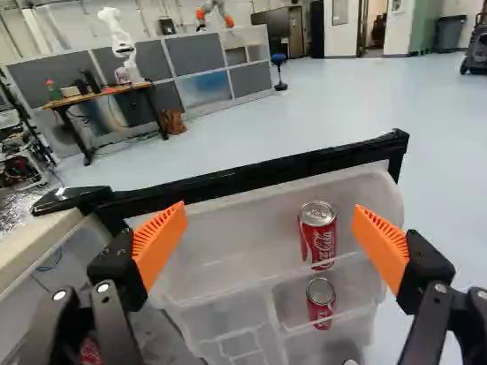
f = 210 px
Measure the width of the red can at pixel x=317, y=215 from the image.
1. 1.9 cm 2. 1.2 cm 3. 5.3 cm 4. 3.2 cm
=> 3
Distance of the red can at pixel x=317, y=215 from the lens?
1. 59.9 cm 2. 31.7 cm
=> 2
